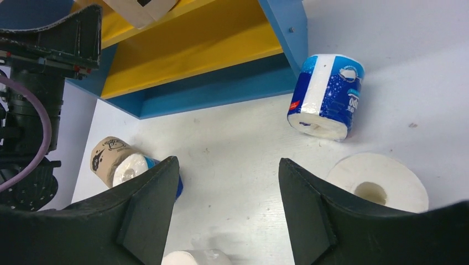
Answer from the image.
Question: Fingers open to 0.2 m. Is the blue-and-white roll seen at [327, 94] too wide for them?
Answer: No.

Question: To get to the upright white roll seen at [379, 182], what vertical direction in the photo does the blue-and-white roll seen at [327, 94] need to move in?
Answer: down

